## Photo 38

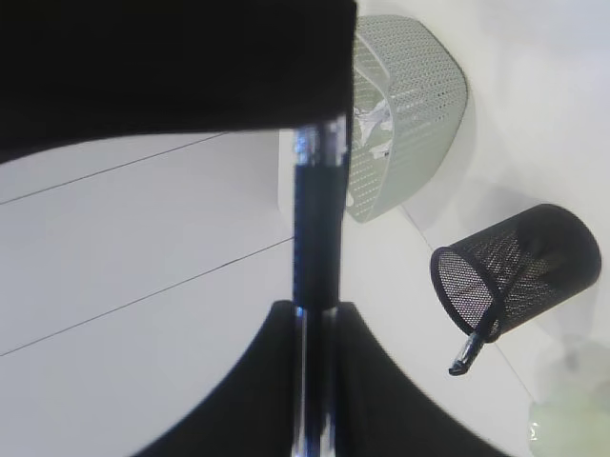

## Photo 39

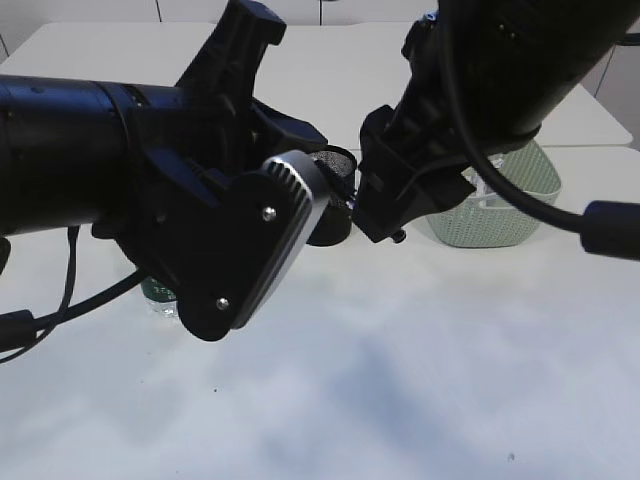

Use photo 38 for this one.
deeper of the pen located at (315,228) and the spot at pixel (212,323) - The spot at pixel (212,323)
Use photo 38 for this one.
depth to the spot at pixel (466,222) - 507 millimeters
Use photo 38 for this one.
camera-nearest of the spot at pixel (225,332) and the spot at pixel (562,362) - The spot at pixel (562,362)
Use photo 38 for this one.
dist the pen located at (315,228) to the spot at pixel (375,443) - 41 millimeters
